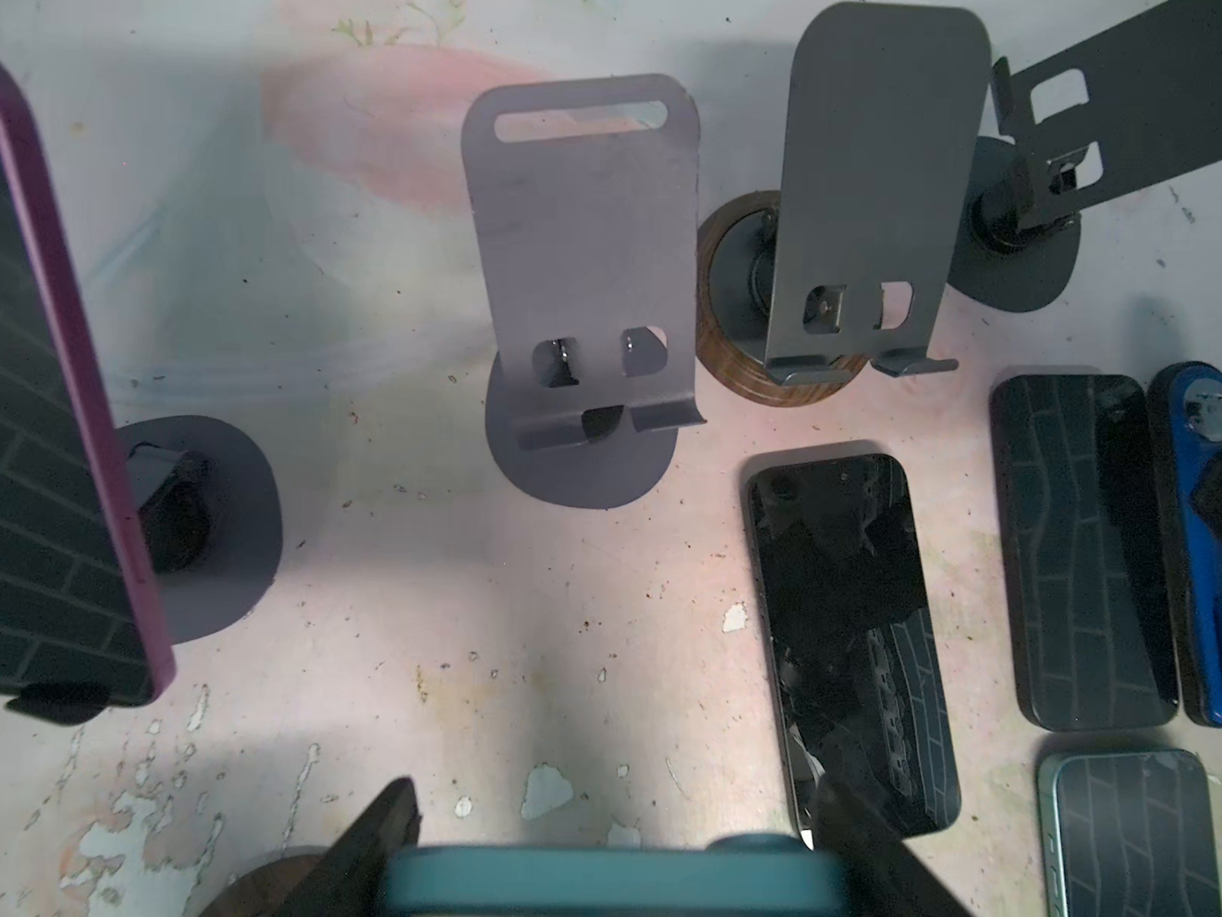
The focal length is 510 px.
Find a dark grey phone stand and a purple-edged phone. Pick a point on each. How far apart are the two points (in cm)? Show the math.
Dark grey phone stand: pixel (582, 202), depth: about 13.1 cm
Purple-edged phone: pixel (27, 590), depth: about 12.6 cm
Difference in the image plane: about 16.4 cm
Depth difference = 13.1 - 12.6 = 0.5 cm
Distance = sqrt(difference in the image plane^2 + depth difference^2) = sqrt(16.4^2 + 0.5^2) = 16.4 cm
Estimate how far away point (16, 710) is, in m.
0.141
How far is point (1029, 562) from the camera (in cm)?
22.6
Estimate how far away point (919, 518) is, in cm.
23.2
